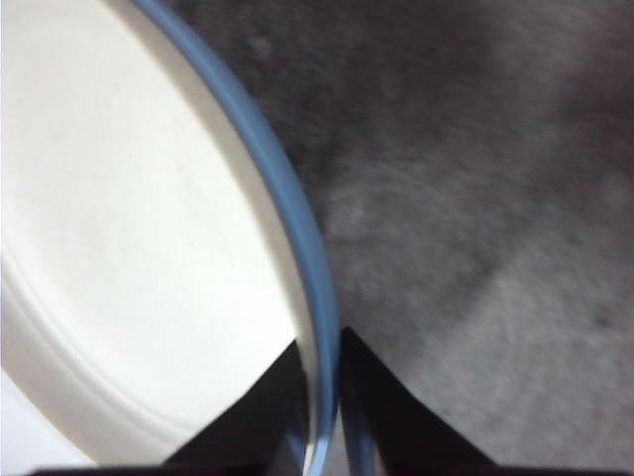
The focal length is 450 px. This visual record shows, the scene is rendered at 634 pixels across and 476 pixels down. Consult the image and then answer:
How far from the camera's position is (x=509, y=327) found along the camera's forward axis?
15.3 cm

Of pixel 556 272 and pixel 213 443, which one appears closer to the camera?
pixel 213 443

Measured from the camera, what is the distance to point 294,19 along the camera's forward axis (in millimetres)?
155

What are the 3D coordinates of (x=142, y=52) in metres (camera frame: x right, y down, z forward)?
(-0.051, -0.052, 0.126)

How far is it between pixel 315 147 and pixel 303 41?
3.7 cm

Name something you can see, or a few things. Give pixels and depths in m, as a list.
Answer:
- white plate [118,248]: 0.174 m

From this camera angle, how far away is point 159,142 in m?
0.142

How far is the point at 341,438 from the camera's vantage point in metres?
0.205

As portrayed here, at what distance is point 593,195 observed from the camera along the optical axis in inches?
5.10

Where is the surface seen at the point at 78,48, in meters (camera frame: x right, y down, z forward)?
(-0.074, -0.057, 0.136)

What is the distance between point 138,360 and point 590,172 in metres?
0.185

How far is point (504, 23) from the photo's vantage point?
128 mm

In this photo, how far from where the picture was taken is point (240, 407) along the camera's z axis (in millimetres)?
82

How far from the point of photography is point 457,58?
136 mm

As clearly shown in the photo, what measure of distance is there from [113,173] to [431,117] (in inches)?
4.37

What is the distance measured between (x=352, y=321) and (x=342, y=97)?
0.089m

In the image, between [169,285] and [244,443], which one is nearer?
[244,443]
